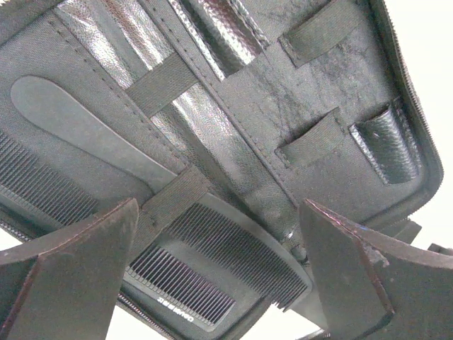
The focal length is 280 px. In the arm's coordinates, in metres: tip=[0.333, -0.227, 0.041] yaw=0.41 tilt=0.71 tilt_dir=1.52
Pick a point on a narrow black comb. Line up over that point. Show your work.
Narrow black comb: at (187, 287)
Where the gripper would land: (210, 198)
Error right in the picture ≈ -0.014 m
Error up in the picture ≈ -0.058 m
Picture right, in the arm's axes = (cos(yaw), sin(yaw)) = (cos(0.41), sin(0.41)) = (0.917, 0.399)
Picture up, in the arm's axes = (-sin(yaw), cos(yaw)) = (-0.399, 0.917)
Move = error right × picture right + error up × picture up = -0.014 × (0.917, 0.399) + (-0.058) × (-0.399, 0.917) = (0.010, -0.059) m
Goal = tip + move = (0.333, -0.227) + (0.010, -0.059) = (0.343, -0.286) m
Length of the move = √(0.010² + (-0.059)²) = 0.060 m
Already lined up (within 0.02 m)? 0.060 ≥ 0.02, so no
